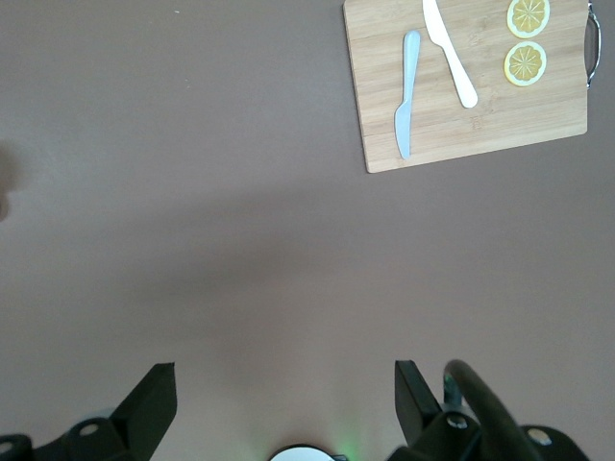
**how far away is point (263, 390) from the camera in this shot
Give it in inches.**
26

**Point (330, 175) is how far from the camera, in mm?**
574

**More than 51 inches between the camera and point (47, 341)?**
No

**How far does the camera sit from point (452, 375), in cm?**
11

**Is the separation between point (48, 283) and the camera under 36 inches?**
Yes

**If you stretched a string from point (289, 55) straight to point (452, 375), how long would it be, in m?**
0.52

